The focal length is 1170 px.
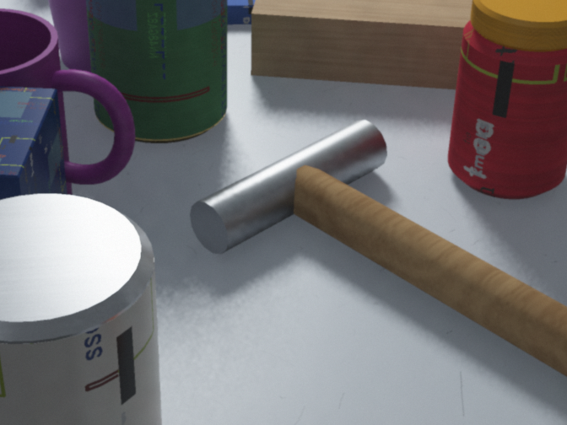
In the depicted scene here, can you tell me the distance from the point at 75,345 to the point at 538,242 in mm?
288

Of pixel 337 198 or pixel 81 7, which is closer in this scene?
pixel 337 198

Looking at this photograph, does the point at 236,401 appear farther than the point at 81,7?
No

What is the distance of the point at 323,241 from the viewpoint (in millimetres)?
556

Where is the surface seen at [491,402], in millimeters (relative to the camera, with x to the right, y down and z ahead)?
(83, 76, 469)

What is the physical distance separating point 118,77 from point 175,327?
162 mm

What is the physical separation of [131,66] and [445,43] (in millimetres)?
185

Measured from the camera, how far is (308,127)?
64.3 cm

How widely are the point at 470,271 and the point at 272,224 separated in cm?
10.3

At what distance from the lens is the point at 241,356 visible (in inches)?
19.20

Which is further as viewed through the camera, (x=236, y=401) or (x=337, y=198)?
(x=337, y=198)

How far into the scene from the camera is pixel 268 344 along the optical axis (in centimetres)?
49.4

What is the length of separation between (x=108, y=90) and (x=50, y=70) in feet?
0.091

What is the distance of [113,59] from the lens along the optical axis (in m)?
0.599

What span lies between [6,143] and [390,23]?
274 mm

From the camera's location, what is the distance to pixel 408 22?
663 mm

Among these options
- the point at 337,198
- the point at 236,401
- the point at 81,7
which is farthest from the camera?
the point at 81,7

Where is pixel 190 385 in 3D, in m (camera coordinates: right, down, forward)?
(-0.038, 0.070, 0.472)

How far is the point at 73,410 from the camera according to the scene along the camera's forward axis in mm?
352

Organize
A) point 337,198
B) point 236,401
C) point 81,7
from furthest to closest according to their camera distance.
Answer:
point 81,7 > point 337,198 > point 236,401

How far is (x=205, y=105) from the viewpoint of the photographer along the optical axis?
2.034 ft

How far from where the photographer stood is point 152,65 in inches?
23.37

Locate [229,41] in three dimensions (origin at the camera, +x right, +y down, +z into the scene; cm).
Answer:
(-3.3, -10.7, 72.6)
